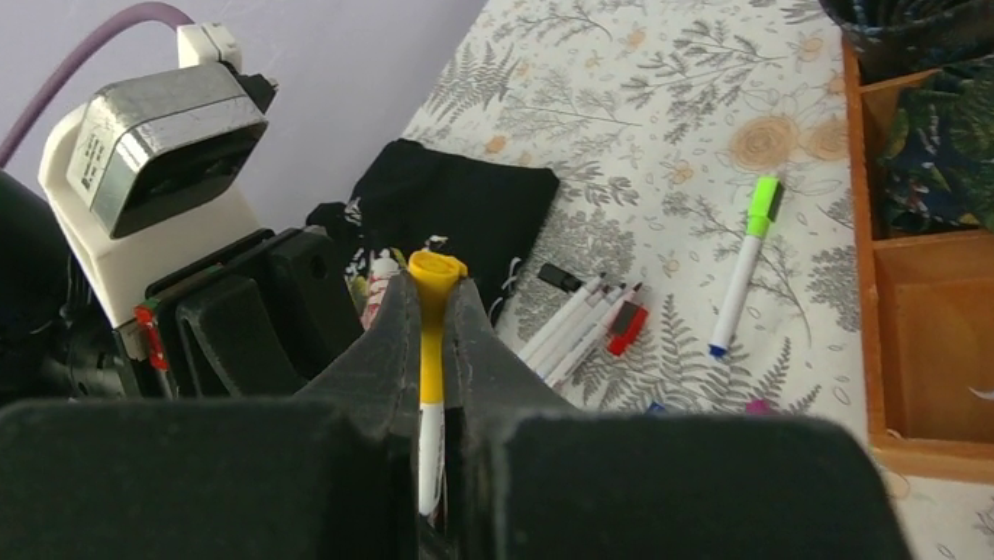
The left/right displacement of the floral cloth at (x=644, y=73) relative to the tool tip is 156 mm to the right.
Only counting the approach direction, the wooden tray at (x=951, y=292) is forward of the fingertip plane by 74 mm.
